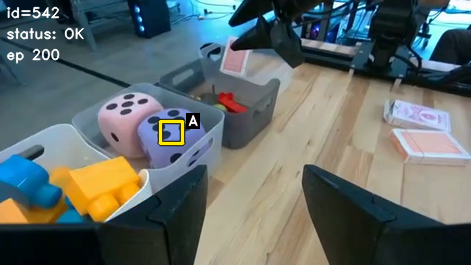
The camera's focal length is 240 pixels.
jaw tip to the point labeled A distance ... 22.0 centimeters
